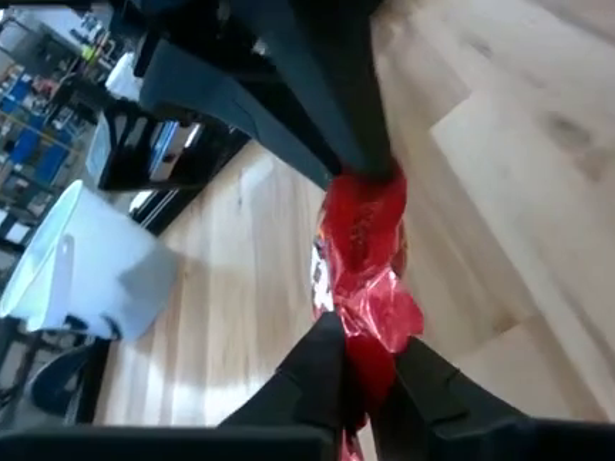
Tell me the width of the white bucket @ (97, 269) in the real world.
A) 24.0cm
B) 64.8cm
C) 39.5cm
D) 14.6cm
-> D) 14.6cm
Who's farther from the camera here, the red candy packet @ (359, 241) or the white bucket @ (97, 269)?
A) the white bucket
B) the red candy packet
-> A) the white bucket
